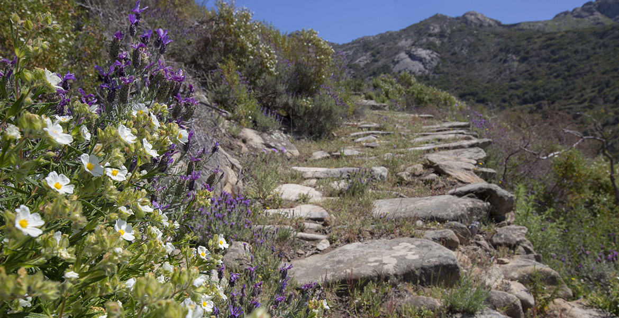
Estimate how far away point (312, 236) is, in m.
3.354
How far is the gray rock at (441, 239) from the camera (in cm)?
352.7
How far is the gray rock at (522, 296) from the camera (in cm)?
308.2
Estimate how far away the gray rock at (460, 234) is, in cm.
380.1
